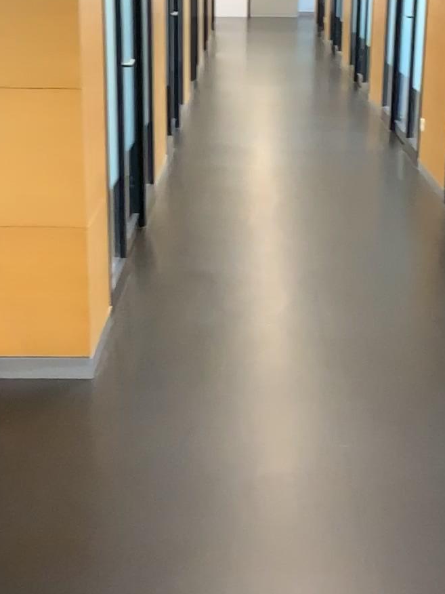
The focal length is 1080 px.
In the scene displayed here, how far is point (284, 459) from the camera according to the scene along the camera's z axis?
3422 mm

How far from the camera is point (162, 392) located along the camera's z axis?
3910mm

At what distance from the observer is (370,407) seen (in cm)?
377

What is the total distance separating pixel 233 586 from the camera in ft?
9.10

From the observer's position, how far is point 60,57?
3.66 meters

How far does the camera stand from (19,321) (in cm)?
399

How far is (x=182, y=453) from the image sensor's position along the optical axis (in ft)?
11.4

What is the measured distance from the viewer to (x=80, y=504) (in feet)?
10.4
